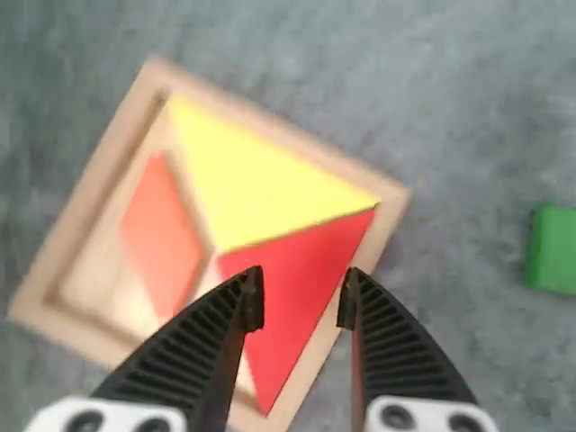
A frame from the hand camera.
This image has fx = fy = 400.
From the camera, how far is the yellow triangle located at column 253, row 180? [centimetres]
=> approx. 17.6 centimetres
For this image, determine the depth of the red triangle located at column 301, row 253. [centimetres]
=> approx. 17.3 centimetres
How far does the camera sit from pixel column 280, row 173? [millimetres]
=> approx. 176 millimetres
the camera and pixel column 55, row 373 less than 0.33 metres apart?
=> yep
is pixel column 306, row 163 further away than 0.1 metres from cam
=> yep
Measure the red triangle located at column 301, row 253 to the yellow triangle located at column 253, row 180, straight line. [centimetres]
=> approx. 3.8 centimetres
